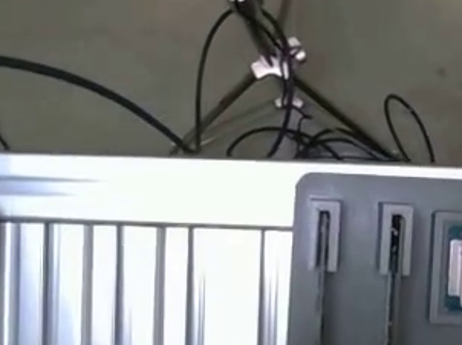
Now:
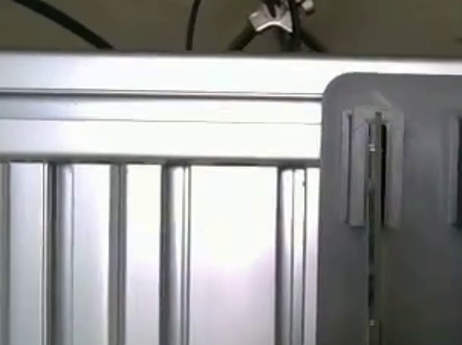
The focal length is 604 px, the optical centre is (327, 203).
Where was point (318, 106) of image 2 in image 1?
[292, 192]
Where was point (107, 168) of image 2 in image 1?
[155, 230]
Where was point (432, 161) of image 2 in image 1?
[359, 230]
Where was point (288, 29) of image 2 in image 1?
[284, 76]
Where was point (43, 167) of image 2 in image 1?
[114, 228]
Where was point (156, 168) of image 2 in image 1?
[185, 230]
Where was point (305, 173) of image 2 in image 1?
[280, 234]
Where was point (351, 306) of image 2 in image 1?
[307, 320]
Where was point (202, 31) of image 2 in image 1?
[207, 63]
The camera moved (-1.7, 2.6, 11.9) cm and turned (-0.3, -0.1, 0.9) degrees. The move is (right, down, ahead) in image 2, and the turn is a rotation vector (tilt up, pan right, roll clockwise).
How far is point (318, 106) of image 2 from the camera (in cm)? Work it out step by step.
In image 1: (292, 192)
Lens distortion: small
With the camera's turn undone = (292, 192) rotated by (0.3, 0.1, -0.9) degrees = (293, 189)
Disparity in y = 189 - 106 = 83 px
Pixels from centre = 189 - 203 = -14 px
Depth = (focal length * move down - pixels from centre * move ahead) / disparity = (604 * 2.6 - (-14) * 11.9) / 83 = (1570.4 - (-166.6)) / 83 = 1737 / 83 = 20.9 cm
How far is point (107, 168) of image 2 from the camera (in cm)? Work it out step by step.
In image 1: (155, 230)
Lens distortion: small
With the camera's turn undone = (155, 230) rotated by (0.3, 0.1, -0.9) degrees = (157, 230)
Disparity in y = 230 - 168 = 62 px
Pixels from centre = 230 - 203 = 27 px
Depth = (focal length * move down - pixels from centre * move ahead) / disparity = (604 * 2.6 - 27 * 11.9) / 62 = (1570.4 - 321.3) / 62 = 1249.1 / 62 = 20.1 cm
